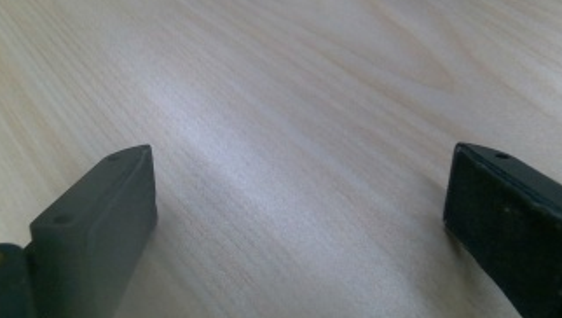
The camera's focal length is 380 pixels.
Measured in 3D, the distance from the spot at [238, 30] to the spot at [334, 170] is 0.064 m.
The distance from the spot at [220, 161] to the spot at [442, 193] is 0.064 m.
Subtracting the depth of the spot at [442, 193] from that of the spot at [260, 48] gives 0.024 m.
Of the spot at [238, 30] and the spot at [220, 161], nearest the camera position is the spot at [220, 161].
Judging by eye, the spot at [409, 35] is 0.135 m from the camera.
The distance from the camera to the spot at [334, 170] is 0.111 m.
The camera is separated from the spot at [67, 13] by 0.141 m.
